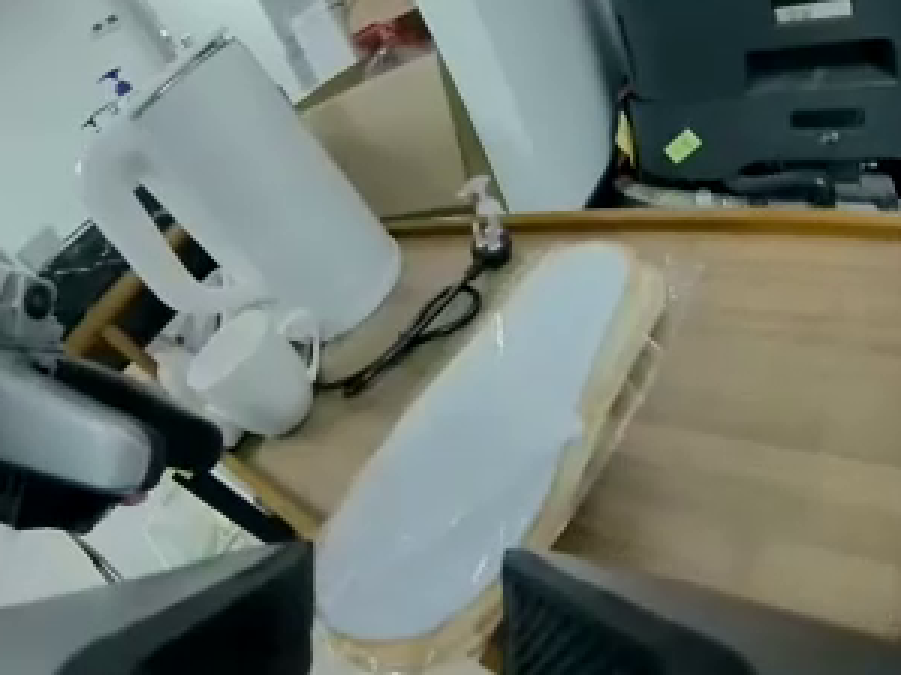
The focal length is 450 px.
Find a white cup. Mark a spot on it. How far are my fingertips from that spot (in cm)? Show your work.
Where the fingertips would meet: pixel (380, 549), depth ≈ 10.7 cm
White cup: pixel (245, 378), depth ≈ 31.4 cm
Forward = object depth - fingertip depth = 31.4 - 10.7 = 20.7 cm
Right of the fingertips ≈ -10.9 cm
Down from the fingertips ≈ -2.2 cm
Total distance = sqrt(forward^2 + right^2 + down^2) = sqrt(20.7^2 + (-10.9)^2 + (-2.2)^2) = 23.5 cm
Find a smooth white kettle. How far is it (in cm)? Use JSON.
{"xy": [212, 137], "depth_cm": 29.9}
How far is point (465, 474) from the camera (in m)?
0.203
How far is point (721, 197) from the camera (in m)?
0.638
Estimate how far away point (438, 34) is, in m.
0.610
